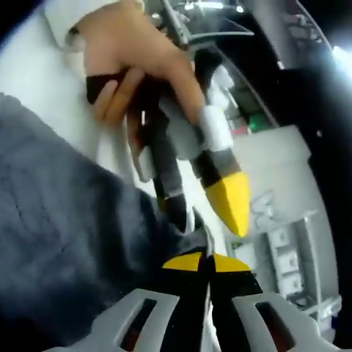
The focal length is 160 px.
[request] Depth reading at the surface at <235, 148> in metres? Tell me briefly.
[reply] About 2.47 m from the camera.
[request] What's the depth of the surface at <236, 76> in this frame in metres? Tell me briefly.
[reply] 3.62 m from the camera.
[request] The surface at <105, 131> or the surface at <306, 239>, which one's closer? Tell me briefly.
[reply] The surface at <105, 131>, I think.
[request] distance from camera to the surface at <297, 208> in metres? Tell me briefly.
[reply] 1.97 m.
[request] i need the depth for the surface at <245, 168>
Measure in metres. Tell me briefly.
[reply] The surface at <245, 168> sits about 2.37 m away.
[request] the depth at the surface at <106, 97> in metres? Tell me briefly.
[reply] 0.12 m, roughly.
